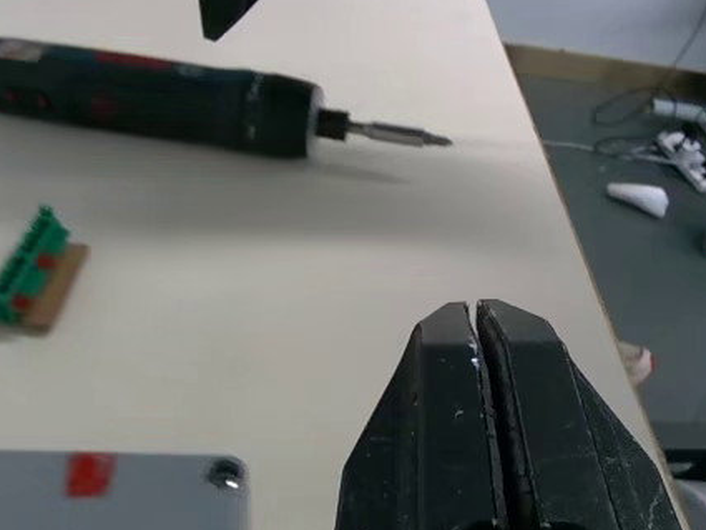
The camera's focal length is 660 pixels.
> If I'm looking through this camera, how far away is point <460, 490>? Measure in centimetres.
5.9
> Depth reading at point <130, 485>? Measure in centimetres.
13.5
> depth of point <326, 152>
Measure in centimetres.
32.5
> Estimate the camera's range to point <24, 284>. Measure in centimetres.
22.2
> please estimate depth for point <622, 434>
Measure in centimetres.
6.4
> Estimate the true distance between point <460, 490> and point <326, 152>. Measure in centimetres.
27.7
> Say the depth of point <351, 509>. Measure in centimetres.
6.1
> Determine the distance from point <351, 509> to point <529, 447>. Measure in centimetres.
1.8
